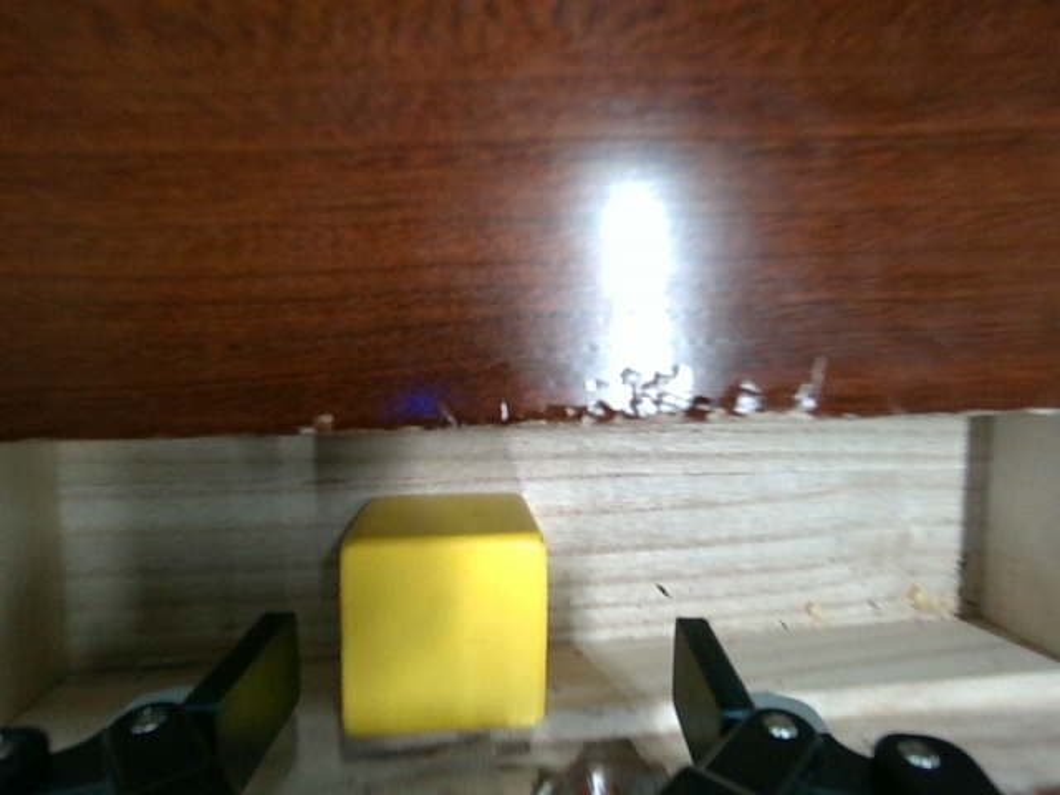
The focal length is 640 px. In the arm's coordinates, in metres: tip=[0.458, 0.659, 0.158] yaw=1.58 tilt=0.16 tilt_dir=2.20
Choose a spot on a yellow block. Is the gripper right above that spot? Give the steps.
Yellow block: at (443, 572)
Spot straight below the gripper: (491, 633)
Offset right in the picture ~ -0.012 m
Offset up in the picture ~ 0.017 m
Picture right, in the arm's axes = (cos(yaw), sin(yaw)) = (cos(1.58), sin(1.58)) = (-0.009, 1.000)
Picture up, in the arm's axes = (-sin(yaw), cos(yaw)) = (-1.000, -0.009)
Move = offset right * picture right + offset up * picture up = -0.012 * (-0.009, 1.000) + 0.017 * (-1.000, -0.009) = (-0.017, -0.012) m
Target = tip + move = (0.458, 0.659) + (-0.017, -0.012) = (0.441, 0.647) m
Distance to move = sqrt((-0.017)**2 + (-0.012)**2) = 0.021 m
Lined up (within 0.02 m)? 0.021 >= 0.02, so no
